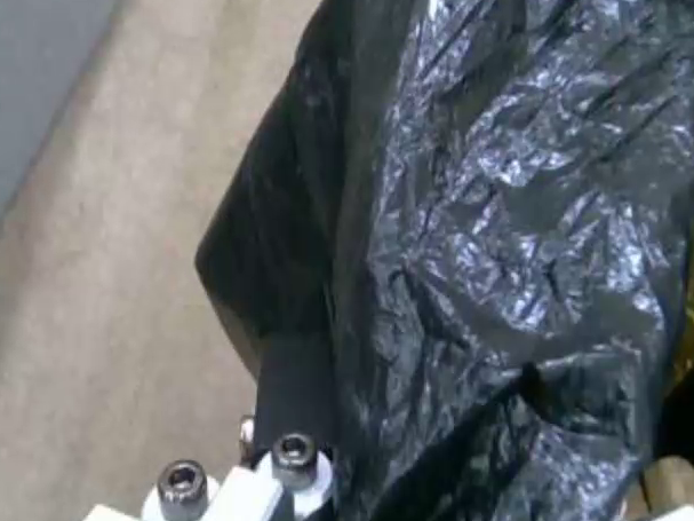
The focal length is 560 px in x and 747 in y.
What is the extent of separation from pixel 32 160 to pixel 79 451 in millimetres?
241

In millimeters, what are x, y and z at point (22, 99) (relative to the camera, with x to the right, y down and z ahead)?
(-305, -114, 505)

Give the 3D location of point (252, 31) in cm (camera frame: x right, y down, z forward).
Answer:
(-10.9, -19.3, 63.9)

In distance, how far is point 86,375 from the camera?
1.509 feet

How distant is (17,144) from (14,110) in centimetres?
2.8

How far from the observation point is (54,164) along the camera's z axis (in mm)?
548

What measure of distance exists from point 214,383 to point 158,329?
6.6 centimetres

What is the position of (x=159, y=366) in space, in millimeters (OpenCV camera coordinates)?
(-162, 68, 466)

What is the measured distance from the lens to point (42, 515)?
1.346 feet

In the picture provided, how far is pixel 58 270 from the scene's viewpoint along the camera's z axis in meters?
0.499

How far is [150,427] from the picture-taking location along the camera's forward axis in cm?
44.4

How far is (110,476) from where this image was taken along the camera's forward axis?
42.6 cm

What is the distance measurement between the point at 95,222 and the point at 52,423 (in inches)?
6.02

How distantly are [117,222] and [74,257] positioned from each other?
1.81 inches

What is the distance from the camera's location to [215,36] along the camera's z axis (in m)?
0.633

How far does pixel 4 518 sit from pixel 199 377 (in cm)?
17.4

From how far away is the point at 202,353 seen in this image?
473 mm

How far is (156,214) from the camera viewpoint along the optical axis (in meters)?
0.530
